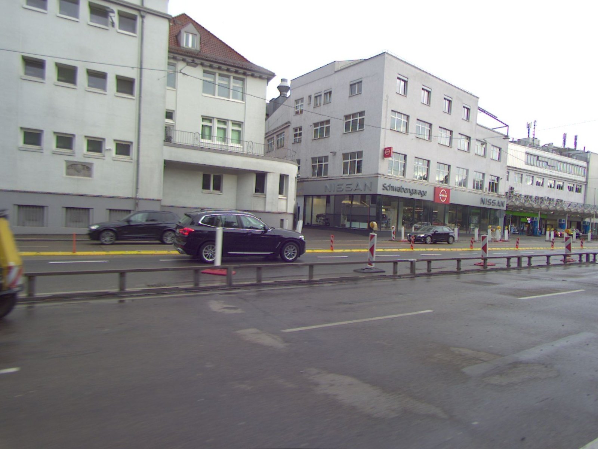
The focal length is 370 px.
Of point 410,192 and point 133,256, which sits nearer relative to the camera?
point 133,256

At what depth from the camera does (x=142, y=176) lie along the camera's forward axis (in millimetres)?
23275

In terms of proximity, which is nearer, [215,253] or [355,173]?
[215,253]

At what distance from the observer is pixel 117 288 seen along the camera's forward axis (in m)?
7.37

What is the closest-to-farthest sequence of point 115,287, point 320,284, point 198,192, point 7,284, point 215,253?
point 7,284, point 115,287, point 320,284, point 215,253, point 198,192

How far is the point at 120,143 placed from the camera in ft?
75.2

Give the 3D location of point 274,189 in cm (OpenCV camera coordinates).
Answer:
(-192, -260, 2857)

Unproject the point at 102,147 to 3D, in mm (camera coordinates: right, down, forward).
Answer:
(-11882, -4463, 22232)

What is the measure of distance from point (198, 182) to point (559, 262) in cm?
2209

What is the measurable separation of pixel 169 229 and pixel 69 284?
3.61 meters

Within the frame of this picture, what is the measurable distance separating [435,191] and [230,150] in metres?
25.1

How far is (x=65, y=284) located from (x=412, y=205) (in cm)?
3588

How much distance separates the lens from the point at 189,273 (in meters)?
9.86

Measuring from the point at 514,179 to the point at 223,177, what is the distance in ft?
221

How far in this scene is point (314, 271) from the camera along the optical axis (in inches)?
446

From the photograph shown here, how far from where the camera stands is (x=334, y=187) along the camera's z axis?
39.4 metres

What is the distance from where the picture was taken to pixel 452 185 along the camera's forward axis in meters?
43.9

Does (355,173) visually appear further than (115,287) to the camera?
Yes

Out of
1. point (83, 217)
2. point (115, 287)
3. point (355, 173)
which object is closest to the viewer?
point (115, 287)

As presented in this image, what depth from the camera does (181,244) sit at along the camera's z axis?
11432mm

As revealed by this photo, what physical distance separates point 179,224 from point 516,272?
11398 millimetres

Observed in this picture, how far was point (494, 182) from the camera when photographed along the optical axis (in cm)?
5121

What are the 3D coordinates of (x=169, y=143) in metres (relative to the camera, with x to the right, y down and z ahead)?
(-8.54, -5.11, 24.17)
